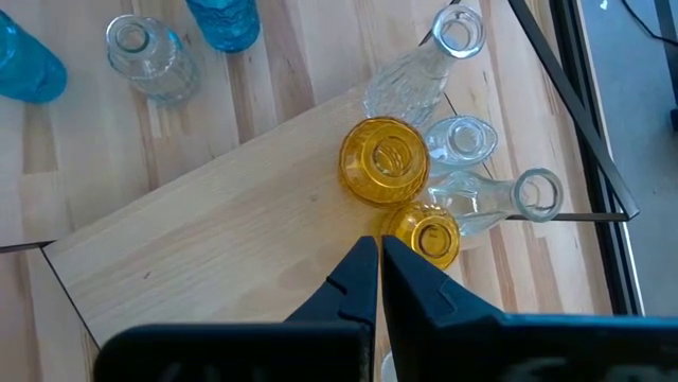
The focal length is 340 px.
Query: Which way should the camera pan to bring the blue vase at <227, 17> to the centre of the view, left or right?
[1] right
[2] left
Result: 2
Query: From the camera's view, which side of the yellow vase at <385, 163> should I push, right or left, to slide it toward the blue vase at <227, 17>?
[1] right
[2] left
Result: 1
